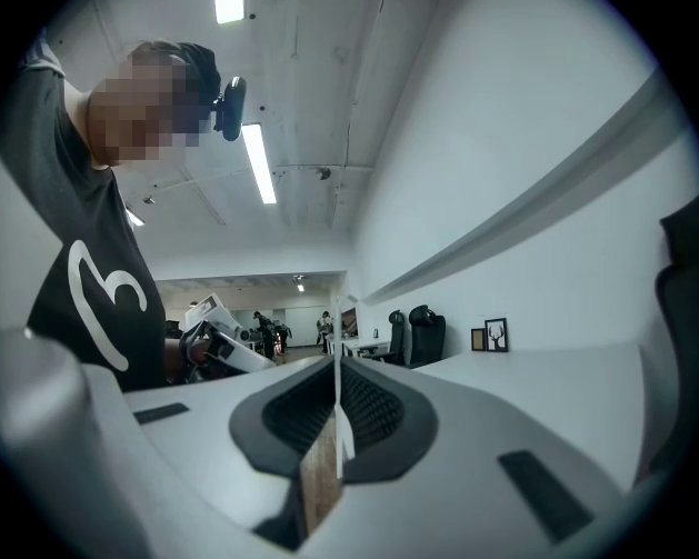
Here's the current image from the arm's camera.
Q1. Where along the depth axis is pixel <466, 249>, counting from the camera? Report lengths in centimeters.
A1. Around 101 cm.

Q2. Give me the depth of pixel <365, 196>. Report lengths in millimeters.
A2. It's 2439 mm away.

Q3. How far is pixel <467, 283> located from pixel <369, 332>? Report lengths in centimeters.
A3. That's roughly 214 cm.

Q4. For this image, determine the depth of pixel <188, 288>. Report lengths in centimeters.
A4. Roughly 407 cm from the viewpoint.

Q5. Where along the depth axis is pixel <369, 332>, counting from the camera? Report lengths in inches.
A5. That's 115 in.

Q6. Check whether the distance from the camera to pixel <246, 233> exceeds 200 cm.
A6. yes

